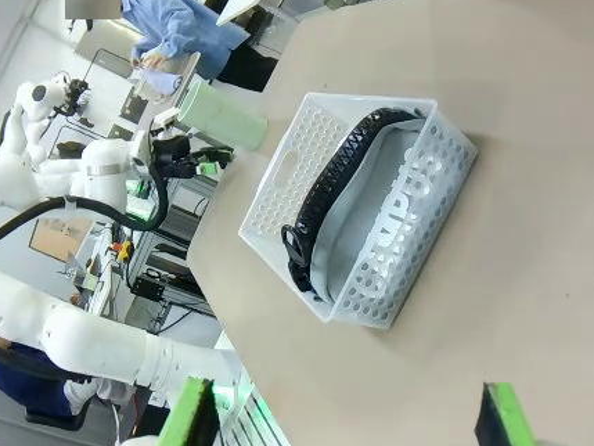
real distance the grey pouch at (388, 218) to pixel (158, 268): 1887 mm
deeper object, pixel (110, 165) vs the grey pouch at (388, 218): pixel (110, 165)
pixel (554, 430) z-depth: 279 mm
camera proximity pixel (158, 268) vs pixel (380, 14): pixel (380, 14)
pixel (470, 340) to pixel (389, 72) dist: 404 mm
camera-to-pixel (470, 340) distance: 375 mm
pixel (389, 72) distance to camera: 649 mm
